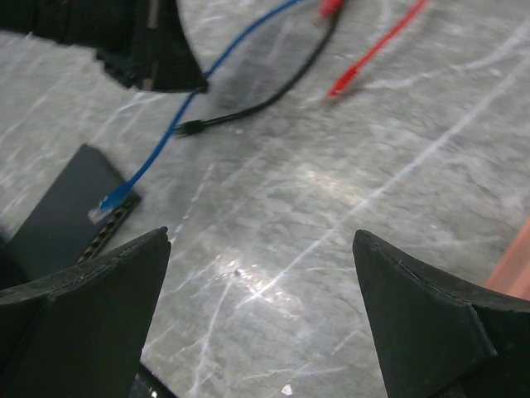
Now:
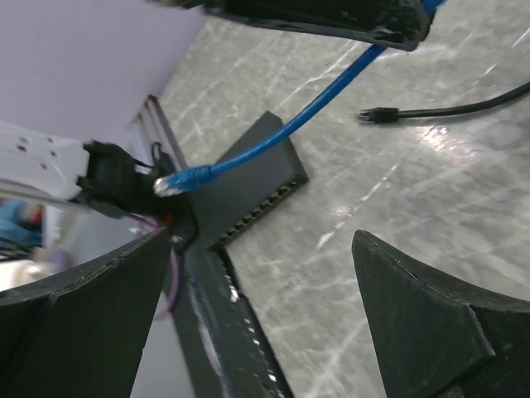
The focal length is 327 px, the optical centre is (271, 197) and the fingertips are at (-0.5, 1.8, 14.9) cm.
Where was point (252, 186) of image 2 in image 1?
[86, 218]
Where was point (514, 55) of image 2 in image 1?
[270, 71]
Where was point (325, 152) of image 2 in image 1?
[151, 170]
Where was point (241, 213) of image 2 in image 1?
[81, 248]
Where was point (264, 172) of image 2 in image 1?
[95, 201]
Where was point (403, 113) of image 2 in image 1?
[207, 122]
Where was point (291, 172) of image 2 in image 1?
[123, 195]
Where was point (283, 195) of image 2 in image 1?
[121, 218]
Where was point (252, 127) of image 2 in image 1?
[70, 163]
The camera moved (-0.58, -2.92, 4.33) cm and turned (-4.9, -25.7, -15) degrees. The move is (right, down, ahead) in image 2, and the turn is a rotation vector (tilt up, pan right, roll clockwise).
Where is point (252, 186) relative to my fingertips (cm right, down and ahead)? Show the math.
Match in image 1: (86, 218)
Lens distortion: small
Without the rotation = (86, 218) rotated by (4.9, 25.7, 15) degrees = (252, 164)
Disparity in y = 164 - 186 = -22 px
Pixels from centre = 164 - 197 = -33 px
Depth = (focal length · move down - pixels from centre · move ahead) / disparity = (327 · (-2.92) - (-33) · 4.33) / (-22) = (-954.84 - (-142.89)) / (-22) = -811.95 / (-22) = 36.9 cm
Right of the camera = (x - centre x) · depth / focal length = (252 - 271) · 36.9 / 327 = -2.1 cm
Down from the camera = (y - centre y) · depth / focal length = (186 - 197) · 36.9 / 327 = -1.2 cm
Offset = (right, down, depth) - fingertips = (-2.1, -1.2, 36.9) - (-0.5, 1.8, 14.9) = (-1.6, -3.0, 22.0) cm
Between the fingers? no
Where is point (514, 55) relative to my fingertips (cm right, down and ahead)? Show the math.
Match in image 1: (270, 71)
Lens distortion: small, but the point shifts too little to triangulate reliably
Depth ≈ 24.4 cm
Right of the camera ≈ 18.4 cm
Down from the camera ≈ -10.7 cm
Offset = (right, down, depth) - fingertips = (18.4, -10.7, 24.4) - (-0.5, 1.8, 14.9) = (18.9, -12.5, 9.5) cm
Between the fingers? no
